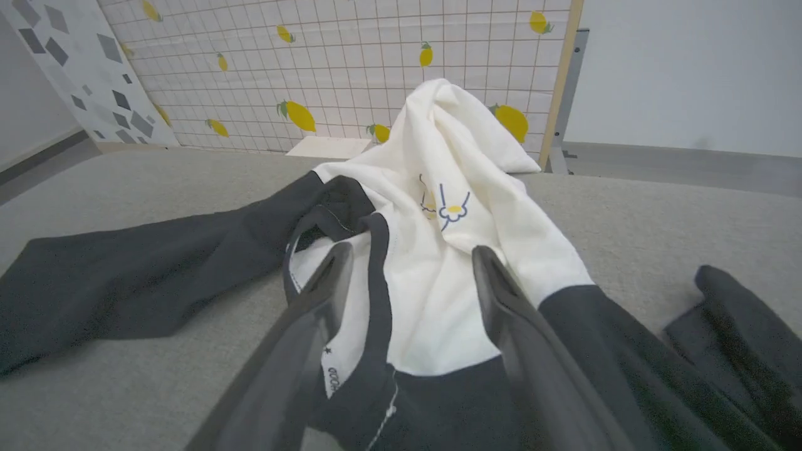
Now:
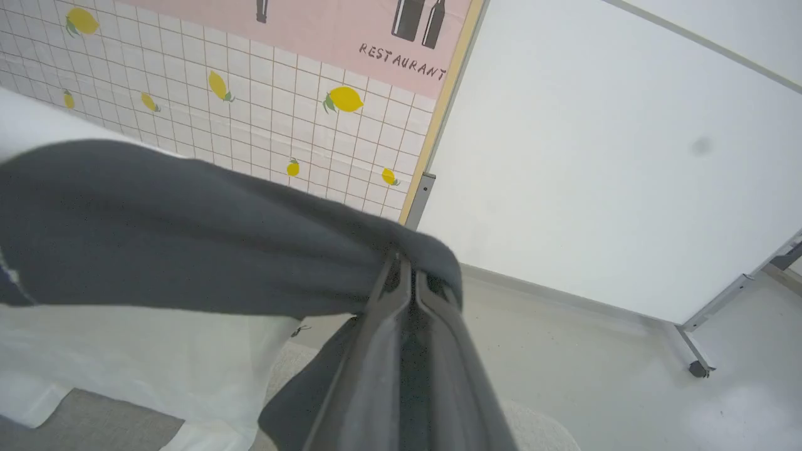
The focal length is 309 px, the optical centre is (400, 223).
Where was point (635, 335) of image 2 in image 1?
out of view
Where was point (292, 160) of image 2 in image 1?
[424, 45]
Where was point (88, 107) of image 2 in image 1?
[238, 62]
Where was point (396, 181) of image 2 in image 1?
[548, 27]
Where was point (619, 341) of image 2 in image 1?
out of view
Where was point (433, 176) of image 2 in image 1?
[586, 30]
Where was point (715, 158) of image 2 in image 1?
out of view
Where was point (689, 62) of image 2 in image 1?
out of view
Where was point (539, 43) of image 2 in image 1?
out of view
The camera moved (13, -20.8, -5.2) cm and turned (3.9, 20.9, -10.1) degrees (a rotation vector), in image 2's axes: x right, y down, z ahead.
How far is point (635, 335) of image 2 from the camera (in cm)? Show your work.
Same point in image 1: out of view, so can't triangulate
Depth by eye ≈ 111.8 cm
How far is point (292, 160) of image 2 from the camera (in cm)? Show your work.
Same point in image 1: (424, 45)
Lens distortion: small
Without the rotation = (424, 45) rotated by (-3.9, -20.9, 10.1) degrees = (340, 66)
Shift in y = 66 − 160 = -94 px
Pixels from centre = 66 − 223 = -157 px
Depth = (focal length × move down − pixels from centre × move ahead) ÷ shift = (309 × (-20.8) − (-157) × (-5.2)) ÷ (-94) = (-6427.2 − 816.4) ÷ (-94) = -7243.6 ÷ (-94) = 77.1 cm
